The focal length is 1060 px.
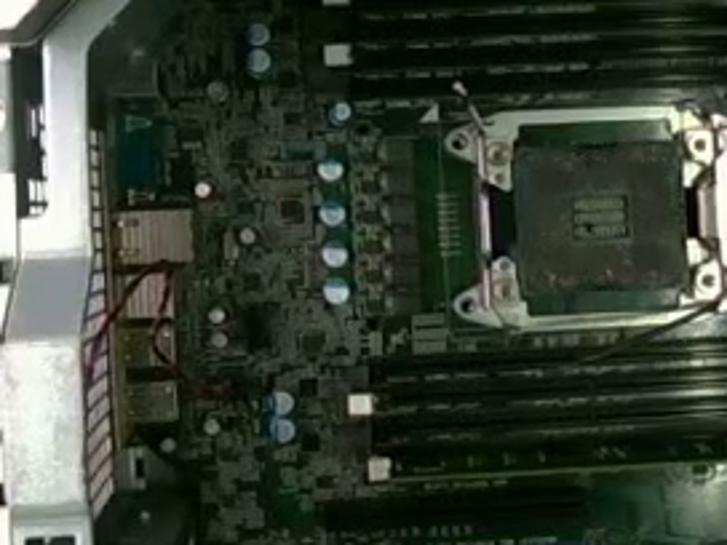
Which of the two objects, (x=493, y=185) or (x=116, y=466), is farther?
(x=493, y=185)

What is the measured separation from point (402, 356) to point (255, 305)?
0.05m

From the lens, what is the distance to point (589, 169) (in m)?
0.37

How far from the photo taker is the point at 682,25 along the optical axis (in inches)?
14.52

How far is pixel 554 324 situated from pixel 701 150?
79mm

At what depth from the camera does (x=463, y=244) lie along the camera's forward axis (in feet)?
1.21

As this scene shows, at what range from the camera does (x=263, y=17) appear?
0.36 meters

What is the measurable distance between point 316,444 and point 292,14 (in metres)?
0.15

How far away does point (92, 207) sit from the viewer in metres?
0.23

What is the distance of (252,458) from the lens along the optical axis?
0.37m

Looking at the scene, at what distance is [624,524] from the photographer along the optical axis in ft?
1.24

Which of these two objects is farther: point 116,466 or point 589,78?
point 589,78

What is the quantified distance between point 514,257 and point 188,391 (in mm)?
120

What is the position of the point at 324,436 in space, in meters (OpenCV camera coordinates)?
(-0.014, 0.056, 0.368)

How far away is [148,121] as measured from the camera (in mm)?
358

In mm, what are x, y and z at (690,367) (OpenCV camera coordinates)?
(113, 32, 373)

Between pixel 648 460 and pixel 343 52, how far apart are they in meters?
0.17

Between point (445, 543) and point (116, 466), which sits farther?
point (445, 543)

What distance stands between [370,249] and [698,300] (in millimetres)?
114

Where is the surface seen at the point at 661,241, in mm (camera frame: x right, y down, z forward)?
(103, -11, 370)

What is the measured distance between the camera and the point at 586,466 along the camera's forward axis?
0.37 meters
